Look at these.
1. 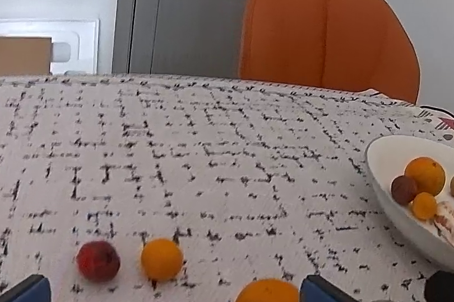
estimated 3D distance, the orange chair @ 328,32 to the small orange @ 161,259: 776mm
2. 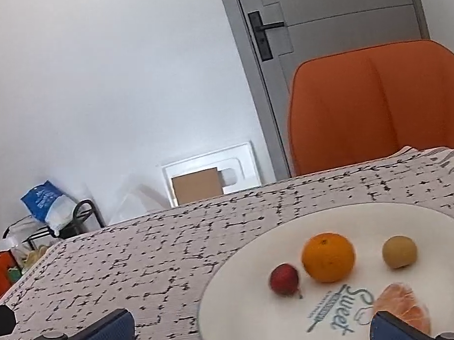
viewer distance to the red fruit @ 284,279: 283mm
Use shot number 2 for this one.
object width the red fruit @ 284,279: 24mm
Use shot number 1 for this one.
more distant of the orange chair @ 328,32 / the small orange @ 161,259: the orange chair
